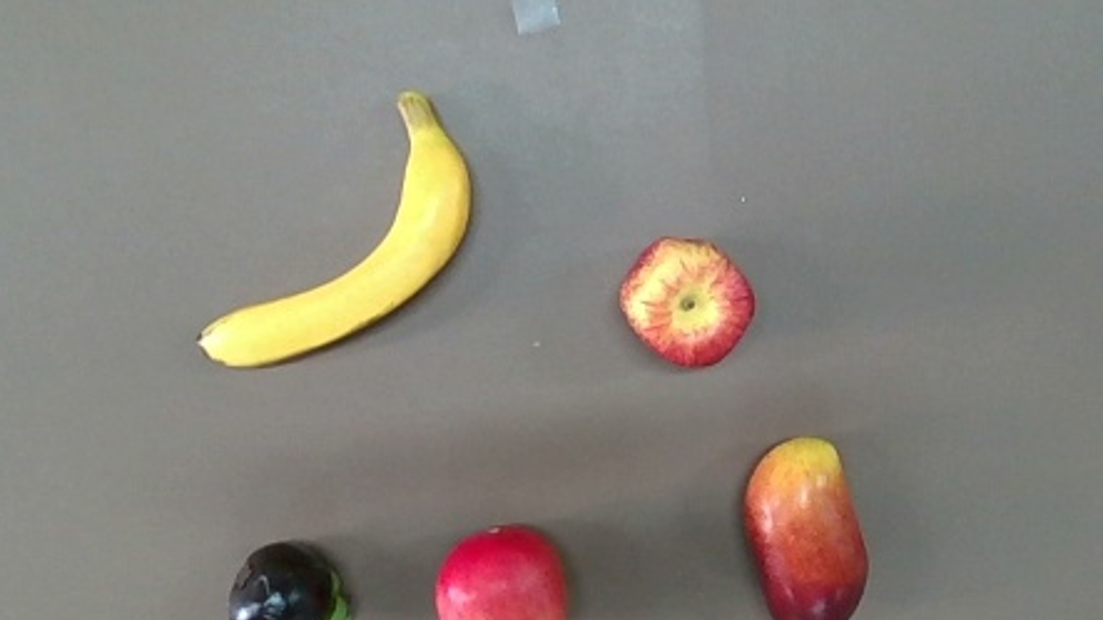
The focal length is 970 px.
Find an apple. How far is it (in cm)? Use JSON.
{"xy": [685, 302], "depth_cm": 50.7}
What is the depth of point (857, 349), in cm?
57.3
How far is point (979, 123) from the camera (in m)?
0.546
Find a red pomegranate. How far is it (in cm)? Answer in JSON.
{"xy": [504, 596], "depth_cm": 54.1}
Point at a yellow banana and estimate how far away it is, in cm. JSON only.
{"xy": [367, 272], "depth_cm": 53.4}
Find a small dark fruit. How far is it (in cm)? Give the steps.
Location: (282, 596)
Endpoints: (230, 597), (349, 597)
Apparent span = 349 - 230 = 119 px
Real span: about 7.1 cm
Depth = focal length * real span / apparent span = 970 * 7.1 / 119 = 57.9 cm
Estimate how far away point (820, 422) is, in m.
0.583
